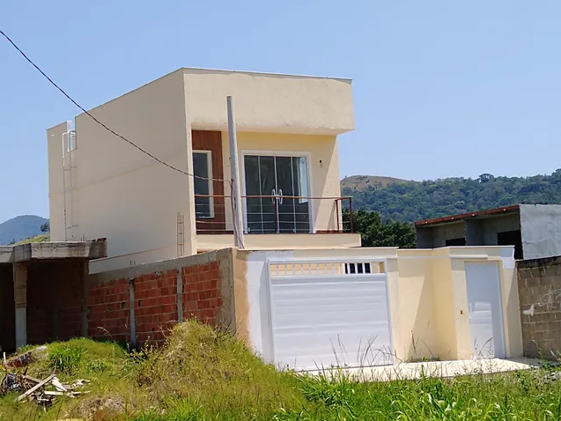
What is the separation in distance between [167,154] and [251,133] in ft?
7.27

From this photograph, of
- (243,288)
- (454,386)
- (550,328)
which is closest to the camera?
(454,386)

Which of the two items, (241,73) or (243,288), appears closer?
(243,288)

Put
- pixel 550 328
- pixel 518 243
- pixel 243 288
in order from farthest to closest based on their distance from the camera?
pixel 518 243, pixel 550 328, pixel 243 288

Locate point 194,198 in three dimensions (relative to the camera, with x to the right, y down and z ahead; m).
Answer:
(-1.93, -0.27, 20.74)

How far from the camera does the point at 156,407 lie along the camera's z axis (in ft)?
40.3

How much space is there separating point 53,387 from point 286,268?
4949 mm

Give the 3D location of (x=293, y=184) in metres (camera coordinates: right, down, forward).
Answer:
(0.33, -0.64, 22.94)

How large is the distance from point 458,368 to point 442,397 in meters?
6.43

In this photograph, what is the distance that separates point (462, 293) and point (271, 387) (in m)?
8.32

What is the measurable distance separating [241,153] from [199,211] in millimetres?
1773

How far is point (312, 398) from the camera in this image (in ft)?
40.0

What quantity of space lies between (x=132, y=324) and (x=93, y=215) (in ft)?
16.8

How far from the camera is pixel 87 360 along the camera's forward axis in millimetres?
17473

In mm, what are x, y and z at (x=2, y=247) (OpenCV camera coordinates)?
(-6250, 821, 20813)

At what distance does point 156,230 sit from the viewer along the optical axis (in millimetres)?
21538

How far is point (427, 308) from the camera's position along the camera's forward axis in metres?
19.8

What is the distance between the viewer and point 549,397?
1083cm

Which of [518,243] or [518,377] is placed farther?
[518,243]

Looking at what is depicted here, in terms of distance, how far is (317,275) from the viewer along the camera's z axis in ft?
58.7

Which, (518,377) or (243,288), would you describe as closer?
(518,377)

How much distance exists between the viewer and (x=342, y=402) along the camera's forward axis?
441 inches

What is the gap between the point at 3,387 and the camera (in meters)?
15.0
